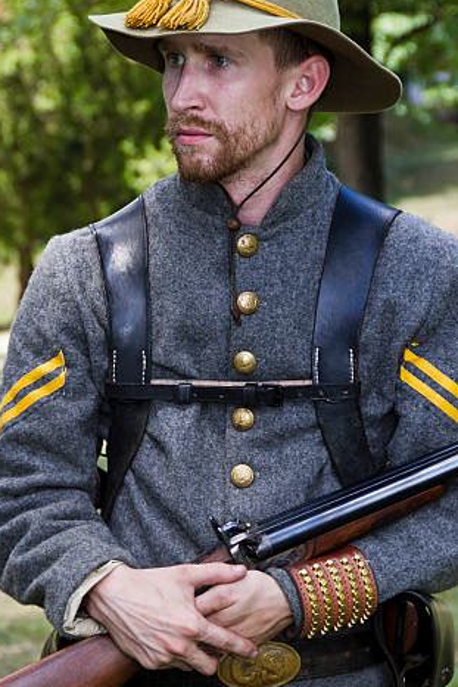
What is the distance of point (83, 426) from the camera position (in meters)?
4.79

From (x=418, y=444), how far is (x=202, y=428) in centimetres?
43

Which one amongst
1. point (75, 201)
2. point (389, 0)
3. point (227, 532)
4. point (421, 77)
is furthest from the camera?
point (75, 201)

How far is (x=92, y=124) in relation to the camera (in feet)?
154

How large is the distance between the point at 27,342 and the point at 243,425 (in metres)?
0.47

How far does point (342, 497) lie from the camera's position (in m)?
4.56

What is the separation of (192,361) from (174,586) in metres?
0.58

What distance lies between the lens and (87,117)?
152 ft

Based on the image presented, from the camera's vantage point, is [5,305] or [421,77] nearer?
[421,77]

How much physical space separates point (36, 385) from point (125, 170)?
139 ft

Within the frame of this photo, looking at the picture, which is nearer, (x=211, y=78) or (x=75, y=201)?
(x=211, y=78)

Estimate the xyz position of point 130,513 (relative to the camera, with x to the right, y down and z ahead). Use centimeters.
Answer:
(-20, 34, 482)

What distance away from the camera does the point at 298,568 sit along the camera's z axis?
459 cm

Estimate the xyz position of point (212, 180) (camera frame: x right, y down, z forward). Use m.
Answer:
(-0.03, -0.32, 4.79)

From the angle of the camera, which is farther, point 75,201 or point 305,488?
point 75,201

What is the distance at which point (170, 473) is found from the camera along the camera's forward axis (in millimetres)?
4729

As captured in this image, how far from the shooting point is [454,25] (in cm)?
2998

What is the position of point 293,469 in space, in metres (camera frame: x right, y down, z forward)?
(0.13, 0.25, 4.75)

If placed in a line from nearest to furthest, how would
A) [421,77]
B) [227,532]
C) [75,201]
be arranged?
1. [227,532]
2. [421,77]
3. [75,201]

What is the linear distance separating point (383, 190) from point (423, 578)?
2505 centimetres

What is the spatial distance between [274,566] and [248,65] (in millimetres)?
991

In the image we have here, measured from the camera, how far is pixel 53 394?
473 cm

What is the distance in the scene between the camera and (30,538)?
4.61m
